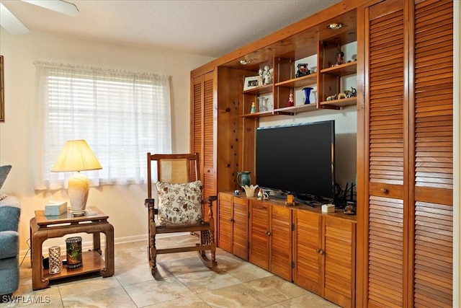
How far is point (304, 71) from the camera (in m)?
3.245
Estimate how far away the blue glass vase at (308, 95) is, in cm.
325.2
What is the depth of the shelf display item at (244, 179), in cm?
379.7
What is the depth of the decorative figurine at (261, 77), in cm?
375.6
